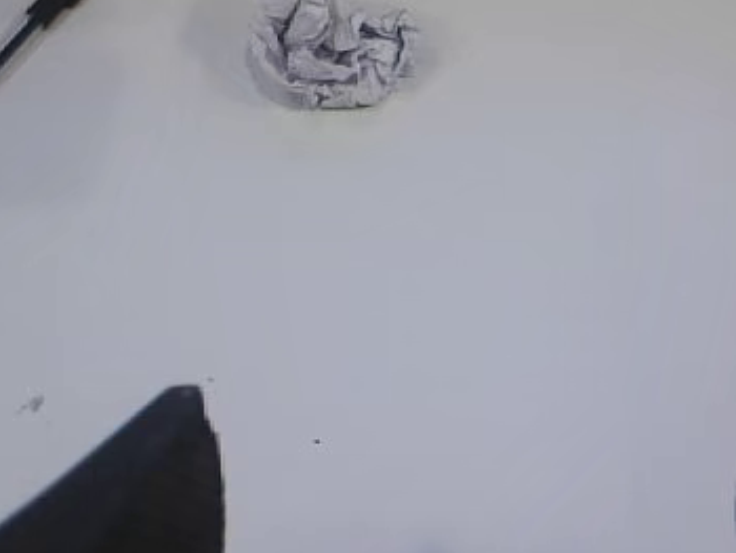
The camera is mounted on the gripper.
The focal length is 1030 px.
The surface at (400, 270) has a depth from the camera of 39.8 centimeters.
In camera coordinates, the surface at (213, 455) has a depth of 11.8 centimeters.
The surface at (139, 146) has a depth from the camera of 43.1 centimeters.
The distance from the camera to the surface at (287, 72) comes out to 42.7 centimeters.
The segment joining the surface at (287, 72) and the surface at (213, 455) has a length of 32.6 centimeters.
